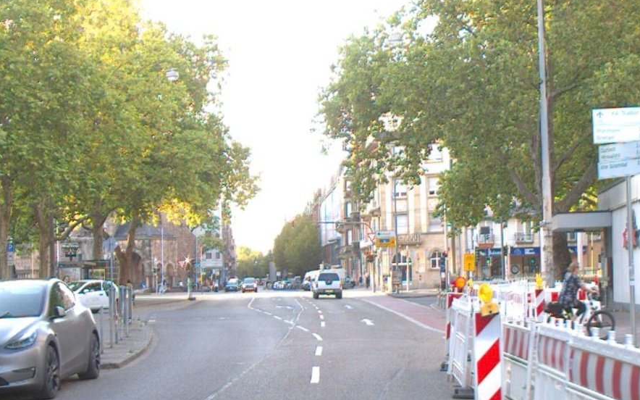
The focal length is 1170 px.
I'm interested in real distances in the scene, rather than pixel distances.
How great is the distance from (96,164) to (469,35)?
24893mm

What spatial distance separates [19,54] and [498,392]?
46816 millimetres

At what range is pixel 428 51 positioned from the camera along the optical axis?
155ft

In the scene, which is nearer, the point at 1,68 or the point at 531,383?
the point at 531,383

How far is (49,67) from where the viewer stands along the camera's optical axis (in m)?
56.6

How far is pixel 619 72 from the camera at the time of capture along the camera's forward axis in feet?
130

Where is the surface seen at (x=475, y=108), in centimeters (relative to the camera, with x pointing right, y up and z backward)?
(591, 330, -4480)

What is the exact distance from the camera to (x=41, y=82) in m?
55.9

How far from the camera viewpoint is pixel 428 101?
42.0 m

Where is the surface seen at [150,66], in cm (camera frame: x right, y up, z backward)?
(-1020, 763, -7089)

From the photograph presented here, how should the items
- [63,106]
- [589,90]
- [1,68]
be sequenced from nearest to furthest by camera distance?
[589,90]
[1,68]
[63,106]

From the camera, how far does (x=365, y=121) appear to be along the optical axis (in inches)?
1875

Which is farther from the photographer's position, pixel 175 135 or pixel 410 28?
pixel 175 135

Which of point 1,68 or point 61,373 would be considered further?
point 1,68

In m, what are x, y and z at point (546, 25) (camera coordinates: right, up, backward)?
(8.76, 6.40, -45.68)

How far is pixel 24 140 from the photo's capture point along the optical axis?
55.4 metres

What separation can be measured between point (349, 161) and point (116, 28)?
24381 millimetres

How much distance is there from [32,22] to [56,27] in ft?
11.3

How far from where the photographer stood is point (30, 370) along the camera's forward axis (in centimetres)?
1512

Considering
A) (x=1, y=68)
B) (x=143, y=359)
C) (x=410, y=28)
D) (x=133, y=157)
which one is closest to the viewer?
(x=143, y=359)

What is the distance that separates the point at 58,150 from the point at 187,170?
39.4ft

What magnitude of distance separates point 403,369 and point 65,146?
1639 inches

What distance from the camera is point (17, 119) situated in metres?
54.2
